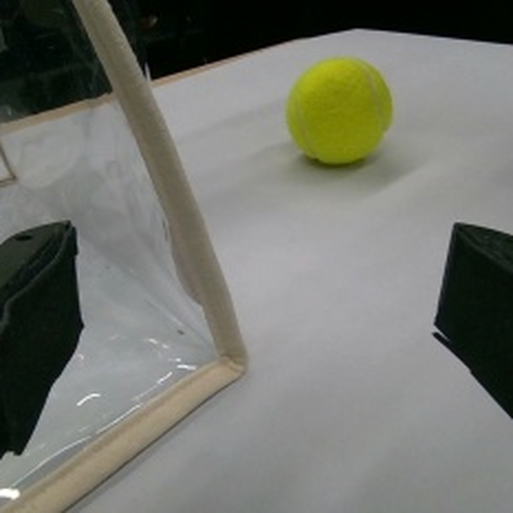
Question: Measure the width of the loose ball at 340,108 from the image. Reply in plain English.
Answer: Maybe 6.6 cm.

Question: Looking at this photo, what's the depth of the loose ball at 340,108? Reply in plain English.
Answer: Estimated at 28.6 cm.

